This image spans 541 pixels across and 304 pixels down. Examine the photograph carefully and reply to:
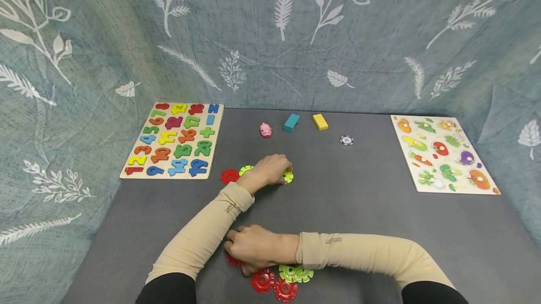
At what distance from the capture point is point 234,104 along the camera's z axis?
68.4 cm

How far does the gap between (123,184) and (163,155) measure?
0.387 feet

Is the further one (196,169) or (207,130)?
(207,130)

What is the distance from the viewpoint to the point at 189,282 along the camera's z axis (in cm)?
31.6

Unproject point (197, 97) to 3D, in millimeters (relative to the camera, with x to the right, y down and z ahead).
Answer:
(-260, -188, 658)

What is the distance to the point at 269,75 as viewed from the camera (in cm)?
59.2

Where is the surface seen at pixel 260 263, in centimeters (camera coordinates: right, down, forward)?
(-3.4, 21.9, 36.6)

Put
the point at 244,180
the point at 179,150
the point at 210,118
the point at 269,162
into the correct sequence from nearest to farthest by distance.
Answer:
1. the point at 244,180
2. the point at 269,162
3. the point at 179,150
4. the point at 210,118

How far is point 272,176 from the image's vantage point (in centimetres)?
44.9

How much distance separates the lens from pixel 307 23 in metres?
0.471

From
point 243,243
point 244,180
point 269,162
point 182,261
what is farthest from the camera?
point 269,162

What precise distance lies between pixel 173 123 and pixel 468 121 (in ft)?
3.063

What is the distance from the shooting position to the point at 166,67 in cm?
56.3

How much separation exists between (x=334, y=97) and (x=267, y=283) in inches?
22.77

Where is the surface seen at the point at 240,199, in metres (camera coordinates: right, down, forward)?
(-0.073, 0.101, 0.392)

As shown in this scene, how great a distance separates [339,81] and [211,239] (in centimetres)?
55.2

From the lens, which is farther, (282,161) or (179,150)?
(179,150)

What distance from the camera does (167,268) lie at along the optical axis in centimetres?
31.9

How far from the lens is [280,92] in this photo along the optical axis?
2.119 feet

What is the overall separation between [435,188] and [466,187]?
83mm

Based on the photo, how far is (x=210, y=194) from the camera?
0.525 m

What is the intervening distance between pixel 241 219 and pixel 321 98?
1.520 ft
